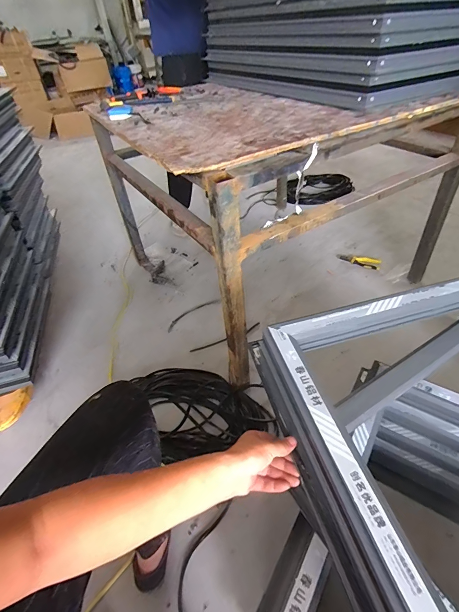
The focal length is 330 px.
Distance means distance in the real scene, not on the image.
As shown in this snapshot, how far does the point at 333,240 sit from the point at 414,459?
1.20 metres

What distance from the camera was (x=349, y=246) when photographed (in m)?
1.70

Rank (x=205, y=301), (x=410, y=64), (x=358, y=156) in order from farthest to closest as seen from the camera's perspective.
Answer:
(x=358, y=156)
(x=205, y=301)
(x=410, y=64)

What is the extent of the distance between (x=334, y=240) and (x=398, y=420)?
1.20 m

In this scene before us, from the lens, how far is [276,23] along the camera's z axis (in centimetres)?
103.7

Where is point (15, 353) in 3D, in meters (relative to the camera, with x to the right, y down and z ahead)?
(-0.645, 0.143, 1.004)

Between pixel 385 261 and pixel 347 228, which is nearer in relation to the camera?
pixel 385 261

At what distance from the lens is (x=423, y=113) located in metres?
0.85

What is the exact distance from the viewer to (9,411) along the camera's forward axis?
3.456 feet

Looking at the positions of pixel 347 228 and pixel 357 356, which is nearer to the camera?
pixel 357 356

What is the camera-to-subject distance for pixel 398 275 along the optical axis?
1461mm

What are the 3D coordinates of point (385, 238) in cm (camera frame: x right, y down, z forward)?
(80.5, -34.9, 167.3)

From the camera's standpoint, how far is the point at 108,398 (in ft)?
1.86

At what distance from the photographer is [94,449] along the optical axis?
0.49 meters

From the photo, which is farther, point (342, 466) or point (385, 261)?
point (385, 261)

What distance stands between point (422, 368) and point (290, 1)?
1.07m

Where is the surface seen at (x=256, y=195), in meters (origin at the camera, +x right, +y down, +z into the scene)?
(0.171, -0.705, 2.080)

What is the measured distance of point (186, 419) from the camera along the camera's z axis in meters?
1.04

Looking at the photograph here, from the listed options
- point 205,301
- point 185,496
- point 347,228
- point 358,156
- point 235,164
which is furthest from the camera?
point 358,156

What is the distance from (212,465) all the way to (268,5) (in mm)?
1289

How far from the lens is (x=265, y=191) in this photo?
2.07 metres

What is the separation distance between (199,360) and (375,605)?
3.049 ft

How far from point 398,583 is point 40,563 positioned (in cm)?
34.6
